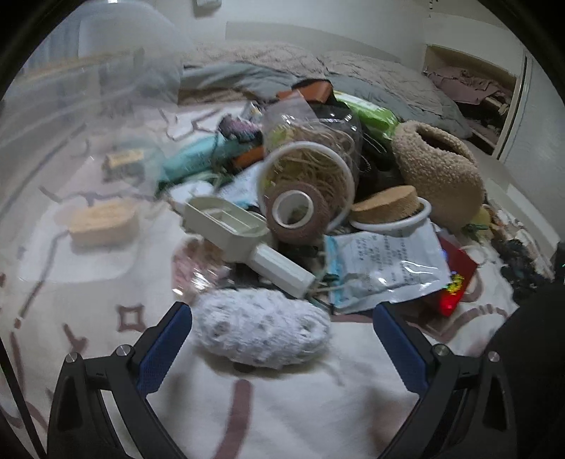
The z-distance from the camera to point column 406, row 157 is 7.8 in.
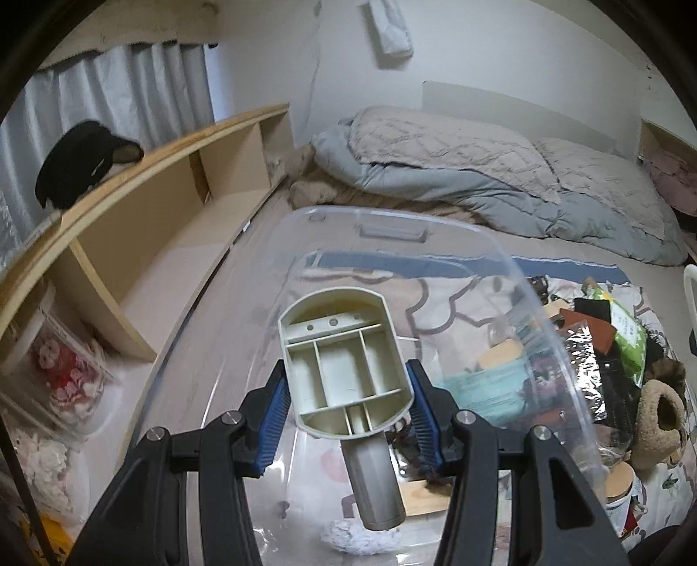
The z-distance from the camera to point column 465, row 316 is 17.7 in.
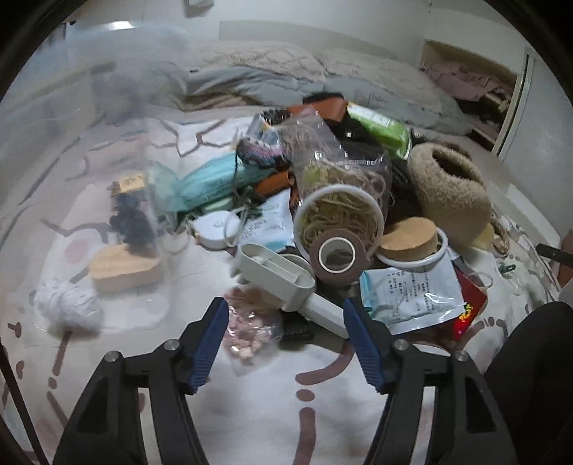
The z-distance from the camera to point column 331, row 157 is 7.2 in.
